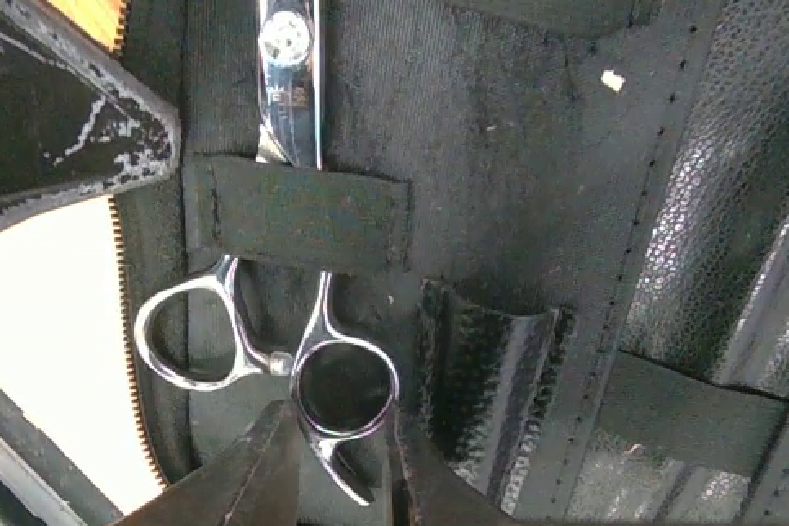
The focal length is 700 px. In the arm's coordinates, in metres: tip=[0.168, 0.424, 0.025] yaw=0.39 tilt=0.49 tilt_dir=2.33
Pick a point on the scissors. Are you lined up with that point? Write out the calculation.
Scissors: pixel (296, 5)
Spot straight below the gripper: (342, 416)
Gap right in the image ≈ -0.005 m
Gap up in the image ≈ 0.080 m
Image right, in the arm's axes = (cos(yaw), sin(yaw)) = (cos(0.39), sin(0.39)) = (0.925, 0.380)
Image up, in the arm's axes = (-sin(yaw), cos(yaw)) = (-0.380, 0.925)
Move = gap right × image right + gap up × image up = -0.005 × (0.925, 0.380) + 0.080 × (-0.380, 0.925) = (-0.035, 0.072) m
Target = tip + move = (0.168, 0.424) + (-0.035, 0.072) = (0.133, 0.496) m
Distance to move = √((-0.035)² + 0.072²) = 0.080 m
Lined up (within 0.02 m)? 0.080 ≥ 0.02, so no
